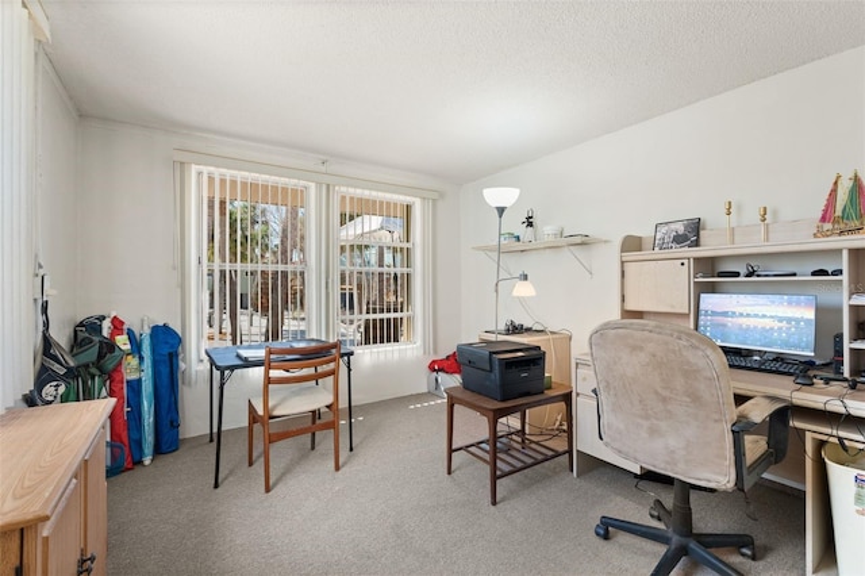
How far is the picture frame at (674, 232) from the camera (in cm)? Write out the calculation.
Opposite edges: (653, 237), (700, 232)
True size ≈ 32.9 cm
Size in pixels = sqrt((700 - 653)^2 + (237 - 232)^2) = 47 px
Focal length ≈ 390 px
Distance = focal length * true size / size in pixels = 390 * 32.9 / 47 = 273.0 cm
